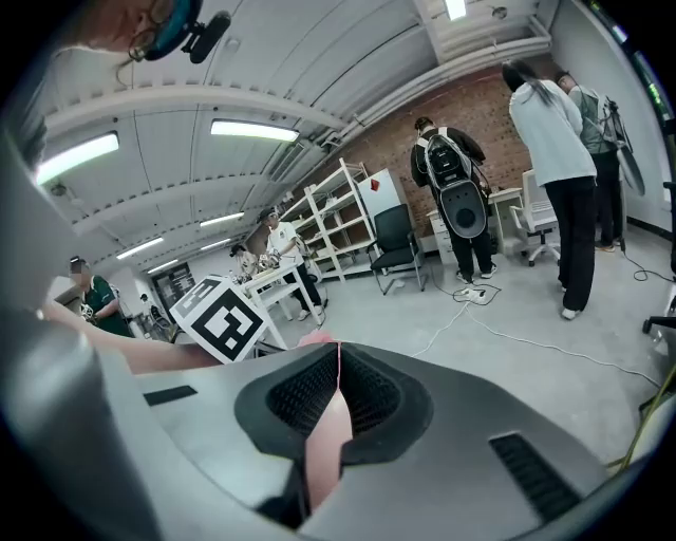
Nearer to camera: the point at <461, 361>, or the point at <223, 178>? point at <461, 361>
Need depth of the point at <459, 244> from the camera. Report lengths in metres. 1.3
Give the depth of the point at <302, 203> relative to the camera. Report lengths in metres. 3.1
